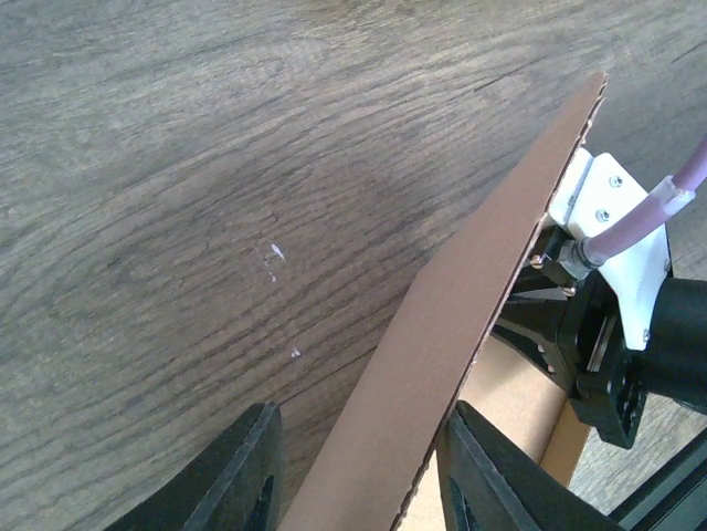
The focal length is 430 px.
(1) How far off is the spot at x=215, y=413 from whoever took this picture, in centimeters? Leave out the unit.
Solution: 24.8
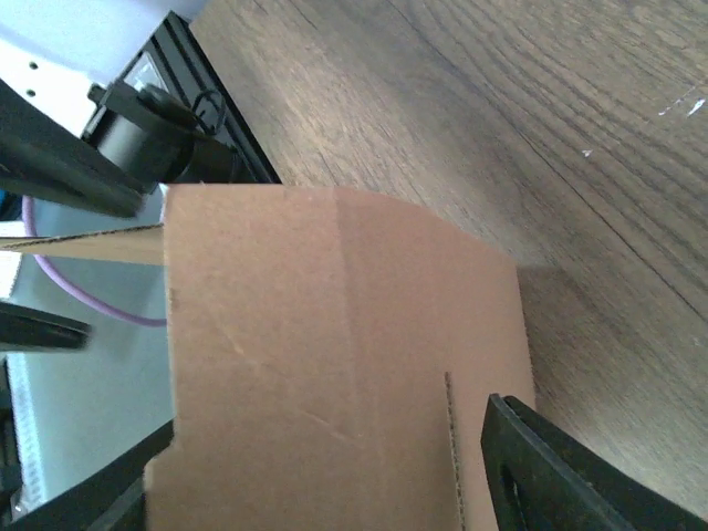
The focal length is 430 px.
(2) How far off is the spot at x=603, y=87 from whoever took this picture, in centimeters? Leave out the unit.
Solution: 29.3
